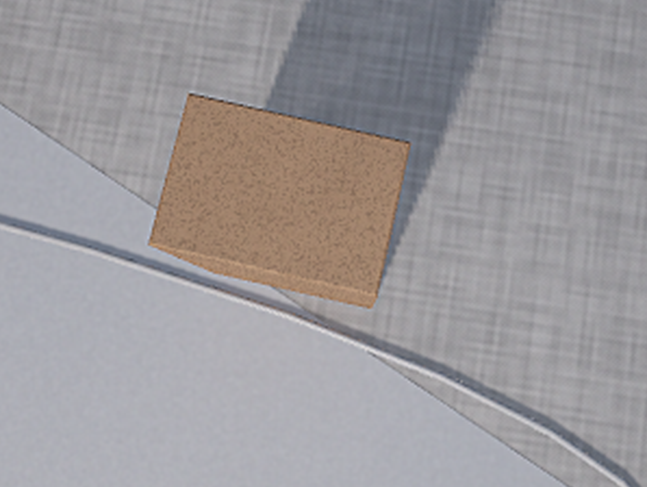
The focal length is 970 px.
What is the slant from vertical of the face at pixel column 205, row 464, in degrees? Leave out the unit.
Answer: 90
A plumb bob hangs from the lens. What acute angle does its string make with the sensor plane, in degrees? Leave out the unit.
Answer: 84
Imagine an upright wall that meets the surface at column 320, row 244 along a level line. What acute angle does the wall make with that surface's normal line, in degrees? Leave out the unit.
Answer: 0
